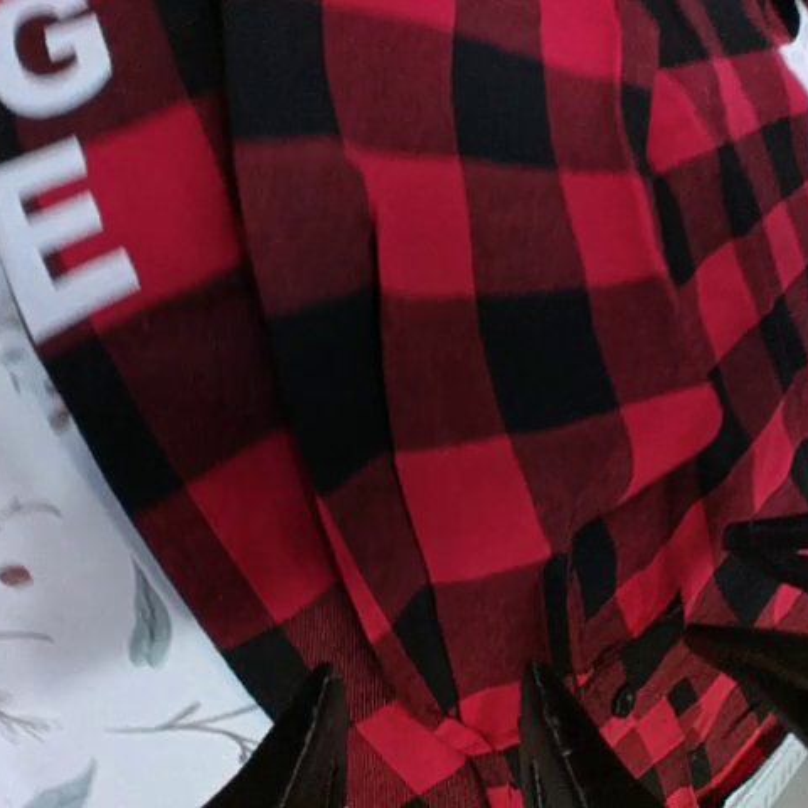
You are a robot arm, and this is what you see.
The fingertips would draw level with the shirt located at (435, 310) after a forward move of 7.2 centimetres.
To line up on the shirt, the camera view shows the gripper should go up.
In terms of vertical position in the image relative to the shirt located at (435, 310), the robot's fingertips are further down.
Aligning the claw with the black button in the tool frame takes 6.7 centimetres to the right and 8.7 centimetres down.
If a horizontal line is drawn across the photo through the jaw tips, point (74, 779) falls below it.
